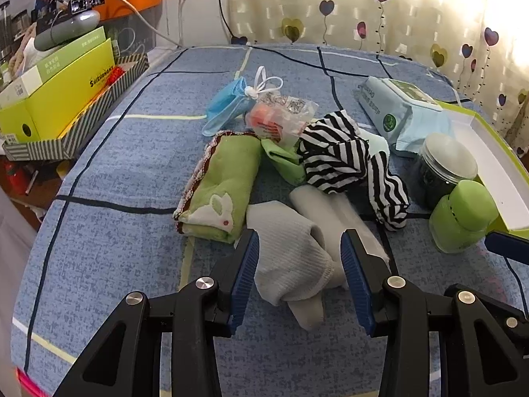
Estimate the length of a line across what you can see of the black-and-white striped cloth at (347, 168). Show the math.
Real size ≈ 13.2 cm
Opposite edges: (307, 127), (403, 226)
Size in the image = √((403 − 307)² + (226 − 127)²) = 138 px
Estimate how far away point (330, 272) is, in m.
0.137
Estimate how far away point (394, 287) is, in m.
0.074
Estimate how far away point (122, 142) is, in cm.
25.3
